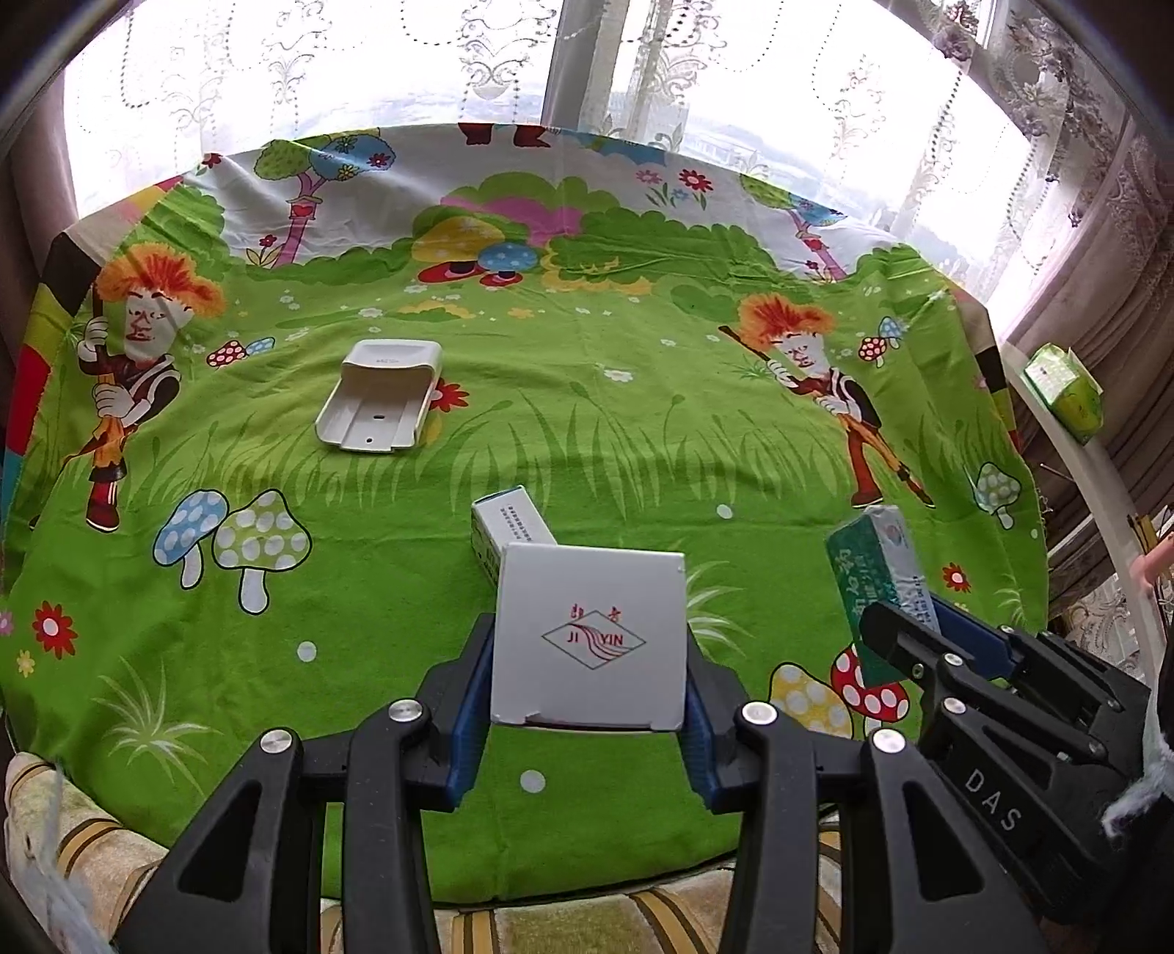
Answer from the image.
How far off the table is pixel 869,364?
Relative to the table, the height of pixel 869,364 is 25 millimeters.
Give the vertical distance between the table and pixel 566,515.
Measured up from the table, pixel 566,515 is at 0 millimeters.
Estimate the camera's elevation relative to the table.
The lens's height over the table is 190 millimeters.
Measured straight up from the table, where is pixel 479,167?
Measured up from the table, pixel 479,167 is at 82 millimeters.
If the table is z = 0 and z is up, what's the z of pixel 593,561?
Measured up from the table, pixel 593,561 is at 106 millimeters.
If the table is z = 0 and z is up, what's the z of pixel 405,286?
Measured up from the table, pixel 405,286 is at 0 millimeters.
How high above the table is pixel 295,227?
Relative to the table, the height of pixel 295,227 is 50 millimeters.
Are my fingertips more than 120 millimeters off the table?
No
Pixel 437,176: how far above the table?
Relative to the table, the height of pixel 437,176 is 73 millimeters.
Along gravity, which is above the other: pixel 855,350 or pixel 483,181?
Of pixel 855,350 and pixel 483,181, pixel 483,181 is higher.
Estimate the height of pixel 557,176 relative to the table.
Relative to the table, the height of pixel 557,176 is 77 millimeters.
